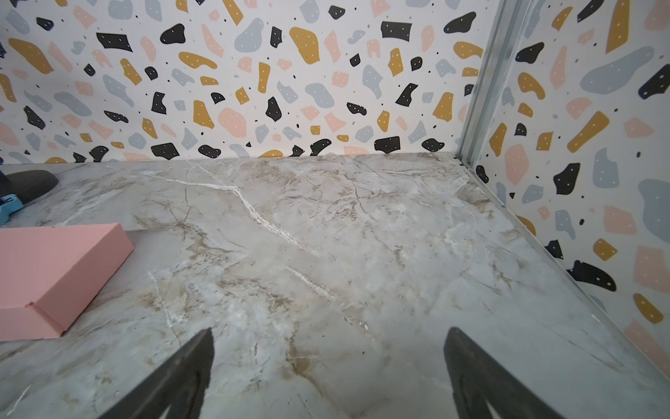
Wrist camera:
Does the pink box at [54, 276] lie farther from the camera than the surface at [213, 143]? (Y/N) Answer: N
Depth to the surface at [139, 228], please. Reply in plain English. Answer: Maybe 0.331 metres.
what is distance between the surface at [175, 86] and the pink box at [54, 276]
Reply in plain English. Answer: About 0.376 metres, straight-line.
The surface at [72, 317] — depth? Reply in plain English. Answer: It's about 0.221 metres away.
